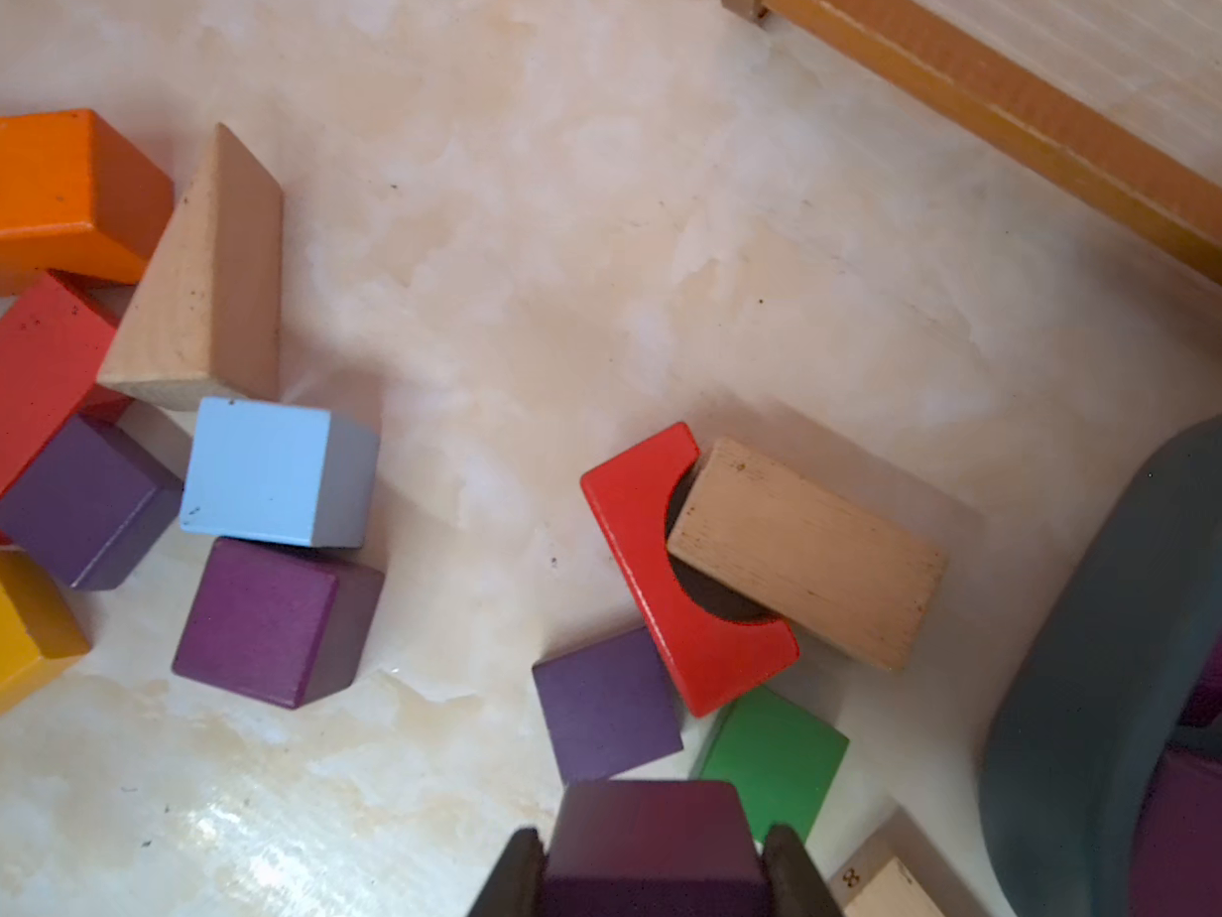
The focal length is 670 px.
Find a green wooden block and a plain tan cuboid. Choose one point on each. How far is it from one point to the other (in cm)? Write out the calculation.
Green wooden block: at (773, 757), depth ≈ 16.1 cm
Plain tan cuboid: at (806, 547), depth ≈ 15.4 cm
Gap in the image plane ≈ 4.8 cm
Depth gap = 16.1 - 15.4 = 0.7 cm
Total distance = sqrt(gap in the image plane^2 + depth gap^2) = sqrt(4.8^2 + 0.7^2) = 4.9 cm
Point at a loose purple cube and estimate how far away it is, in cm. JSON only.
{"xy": [604, 704], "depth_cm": 16.1}
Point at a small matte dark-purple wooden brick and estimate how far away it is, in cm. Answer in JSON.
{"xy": [654, 903], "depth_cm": 7.9}
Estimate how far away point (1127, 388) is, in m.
0.193
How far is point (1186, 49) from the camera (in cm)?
20.5
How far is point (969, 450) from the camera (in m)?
0.188
